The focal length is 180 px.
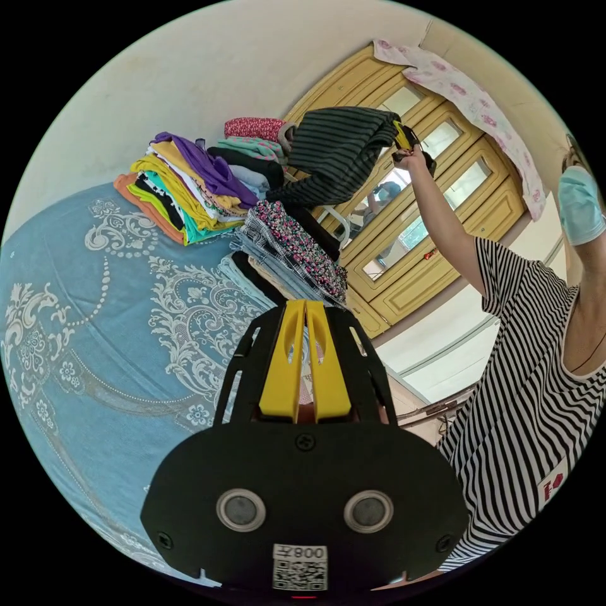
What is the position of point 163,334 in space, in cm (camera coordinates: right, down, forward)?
(-35.7, 6.6, 36.1)

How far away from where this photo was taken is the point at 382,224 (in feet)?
4.874

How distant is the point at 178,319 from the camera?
16.20 inches

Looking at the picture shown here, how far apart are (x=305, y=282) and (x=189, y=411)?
467 mm

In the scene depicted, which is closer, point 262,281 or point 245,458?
point 245,458

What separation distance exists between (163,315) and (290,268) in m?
0.387

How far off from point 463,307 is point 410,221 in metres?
1.171

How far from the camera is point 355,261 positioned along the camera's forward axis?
5.734 feet

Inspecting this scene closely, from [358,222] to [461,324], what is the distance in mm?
1753

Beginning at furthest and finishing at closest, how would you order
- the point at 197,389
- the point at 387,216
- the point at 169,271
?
the point at 387,216
the point at 169,271
the point at 197,389

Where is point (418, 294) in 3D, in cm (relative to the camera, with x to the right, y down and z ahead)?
(129.5, -16.2, 177.7)

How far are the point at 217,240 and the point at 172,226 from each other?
0.711 feet

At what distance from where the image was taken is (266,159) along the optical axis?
792 millimetres

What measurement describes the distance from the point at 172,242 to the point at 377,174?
1.672m

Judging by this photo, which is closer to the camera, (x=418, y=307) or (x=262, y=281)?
(x=262, y=281)

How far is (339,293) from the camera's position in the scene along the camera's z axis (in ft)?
2.096

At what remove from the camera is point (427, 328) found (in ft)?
6.067

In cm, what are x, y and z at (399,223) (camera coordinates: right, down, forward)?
(90.5, -81.5, 144.1)

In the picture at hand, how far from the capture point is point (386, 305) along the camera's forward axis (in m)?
1.961

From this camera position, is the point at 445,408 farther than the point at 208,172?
Yes

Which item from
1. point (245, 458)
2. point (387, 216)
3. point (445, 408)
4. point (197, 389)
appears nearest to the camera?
point (245, 458)

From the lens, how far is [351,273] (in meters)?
1.815

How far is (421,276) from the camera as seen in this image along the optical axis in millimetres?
1653
